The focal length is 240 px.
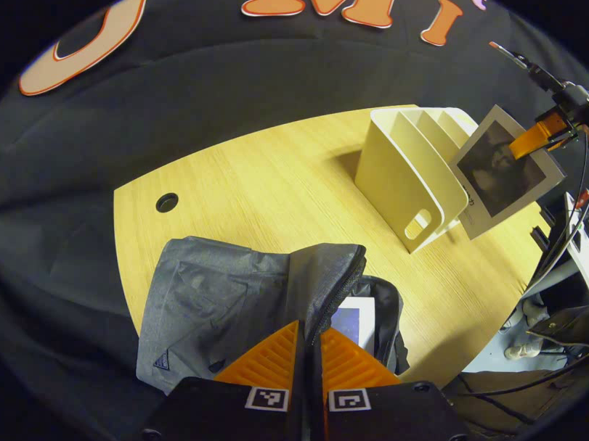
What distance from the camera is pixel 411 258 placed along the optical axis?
1.340 feet

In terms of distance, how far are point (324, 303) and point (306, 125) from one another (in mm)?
627

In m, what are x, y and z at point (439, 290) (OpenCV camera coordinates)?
(0.278, 0.149, 0.365)

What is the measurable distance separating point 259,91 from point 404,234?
48.3cm

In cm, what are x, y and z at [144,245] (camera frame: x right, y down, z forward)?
(-31.6, 5.3, 41.4)

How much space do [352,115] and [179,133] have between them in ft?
1.736

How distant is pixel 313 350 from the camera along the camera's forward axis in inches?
4.01

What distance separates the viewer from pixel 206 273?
35.2cm

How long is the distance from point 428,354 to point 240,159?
0.629 meters

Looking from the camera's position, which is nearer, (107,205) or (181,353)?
(181,353)

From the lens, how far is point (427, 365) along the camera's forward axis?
278mm

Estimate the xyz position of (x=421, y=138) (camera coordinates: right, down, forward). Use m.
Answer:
(0.231, -0.177, 0.359)

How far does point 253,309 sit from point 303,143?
474mm

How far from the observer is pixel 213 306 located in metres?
0.319

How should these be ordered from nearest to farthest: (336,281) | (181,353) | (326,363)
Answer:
(326,363), (336,281), (181,353)

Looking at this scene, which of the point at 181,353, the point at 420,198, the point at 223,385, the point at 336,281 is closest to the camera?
the point at 223,385

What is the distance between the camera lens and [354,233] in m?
0.441

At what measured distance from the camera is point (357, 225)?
45.2cm

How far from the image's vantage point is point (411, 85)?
1.914ft

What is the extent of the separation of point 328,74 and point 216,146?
368 millimetres

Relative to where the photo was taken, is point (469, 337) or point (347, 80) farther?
point (347, 80)

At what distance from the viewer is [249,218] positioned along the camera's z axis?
0.456 m

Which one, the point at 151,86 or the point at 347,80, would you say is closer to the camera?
the point at 151,86
